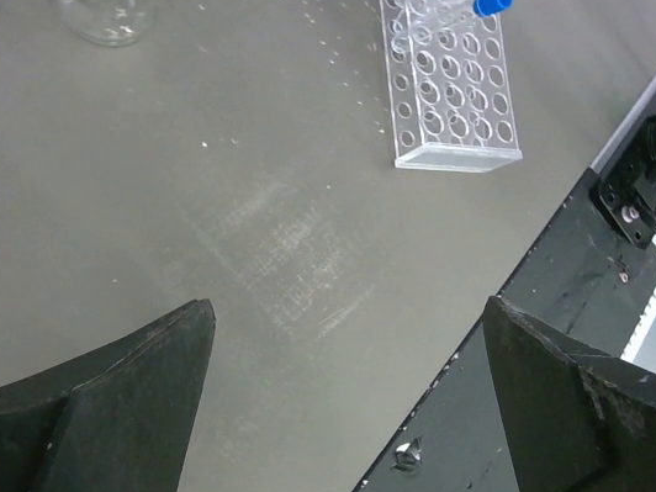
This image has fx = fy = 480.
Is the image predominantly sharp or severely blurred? Predominantly sharp
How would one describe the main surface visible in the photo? It is a flat grey surface with scuff marks and small pale specks.
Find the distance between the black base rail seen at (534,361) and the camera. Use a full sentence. The black base rail seen at (534,361) appears at a camera distance of 10.5 centimeters.
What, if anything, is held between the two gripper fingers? Nothing is held between the gripper fingers.
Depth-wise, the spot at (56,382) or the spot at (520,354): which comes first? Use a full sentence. Between the spot at (56,382) and the spot at (520,354), the one that comes first in depth is the spot at (56,382).
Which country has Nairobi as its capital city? Kenya
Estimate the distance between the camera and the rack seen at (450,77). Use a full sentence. The distance between the camera and the rack seen at (450,77) comes out to 29.3 centimeters.
